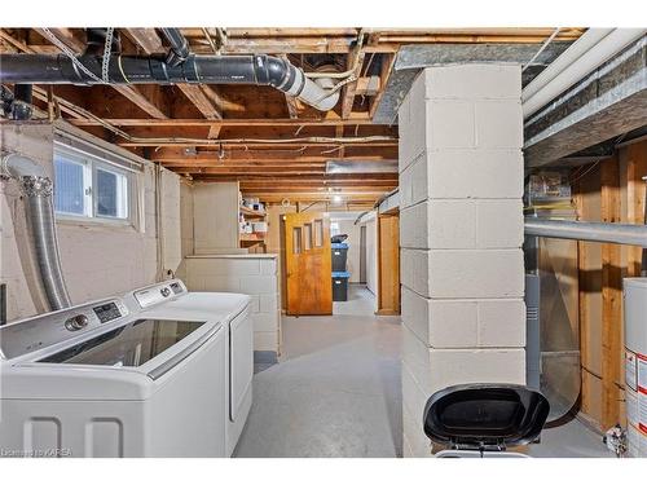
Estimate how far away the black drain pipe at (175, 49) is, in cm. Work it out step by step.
Edge pixels: (169, 27), (178, 65)
Actual size ≈ 13.9 cm
Size in pixels = √((178 − 169)² + (65 − 27)²) = 39 px
Focal length ≈ 330 px
Distance from the camera = focal length × actual size ÷ size in pixels = 330 × 13.9 ÷ 39 = 117.6 cm
